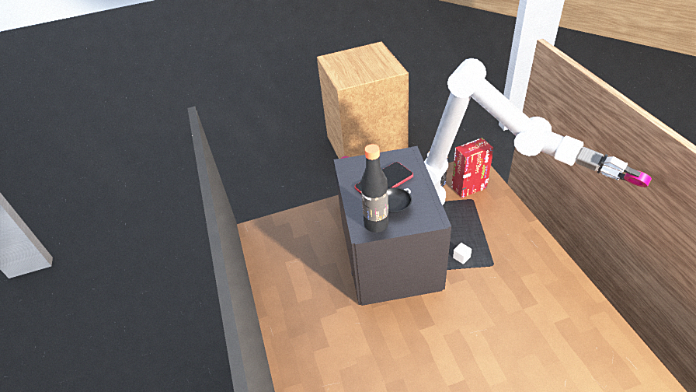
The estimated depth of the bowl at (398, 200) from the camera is 1.22 meters.
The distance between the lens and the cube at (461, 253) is 1.37 meters.
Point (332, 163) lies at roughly 2.92 meters from the camera.
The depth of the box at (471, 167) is 1.49 meters.
